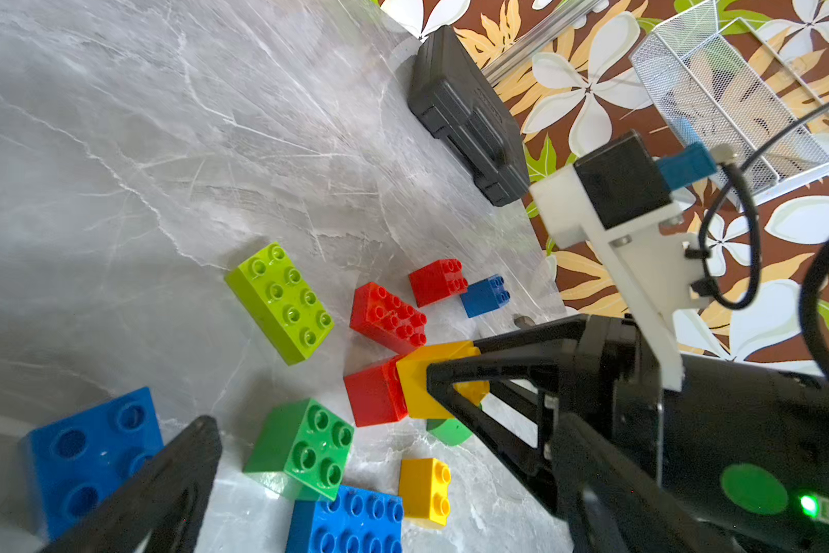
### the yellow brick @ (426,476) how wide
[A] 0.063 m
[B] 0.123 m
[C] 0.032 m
C

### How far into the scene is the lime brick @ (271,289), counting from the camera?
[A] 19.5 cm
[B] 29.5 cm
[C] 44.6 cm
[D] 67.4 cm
A

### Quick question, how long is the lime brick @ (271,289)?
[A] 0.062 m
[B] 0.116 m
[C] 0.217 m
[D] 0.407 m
A

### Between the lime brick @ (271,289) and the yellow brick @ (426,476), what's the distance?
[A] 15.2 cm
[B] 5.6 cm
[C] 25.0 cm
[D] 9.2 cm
A

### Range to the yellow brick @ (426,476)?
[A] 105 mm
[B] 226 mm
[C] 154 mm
B

